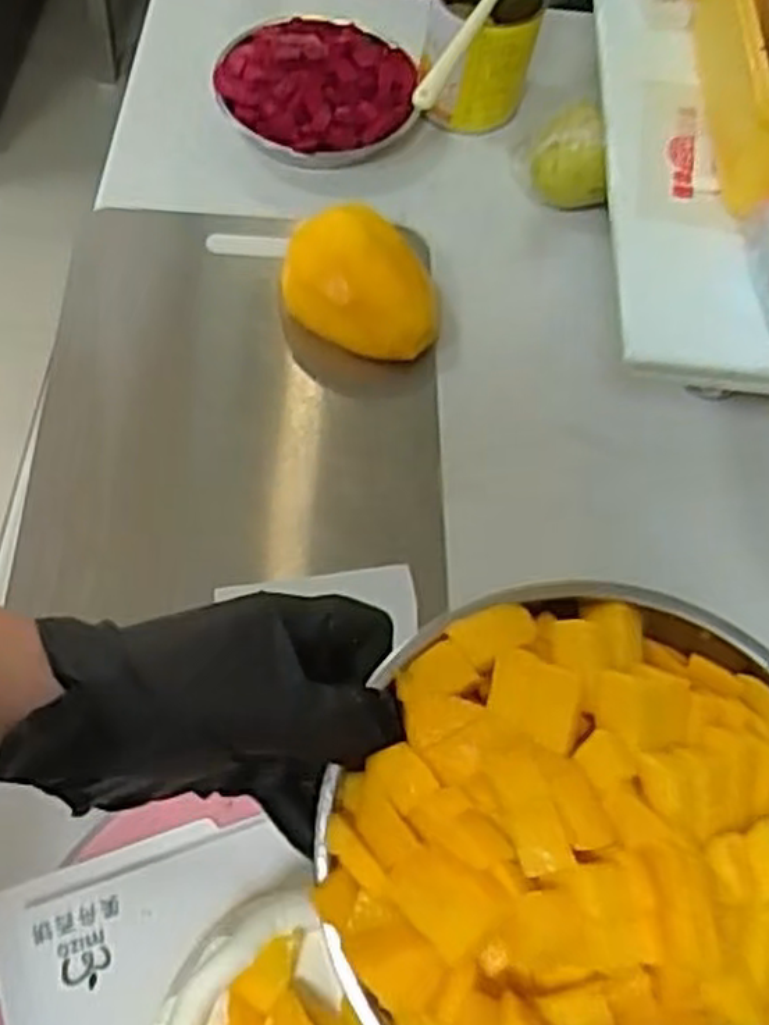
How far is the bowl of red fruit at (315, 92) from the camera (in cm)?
87.9
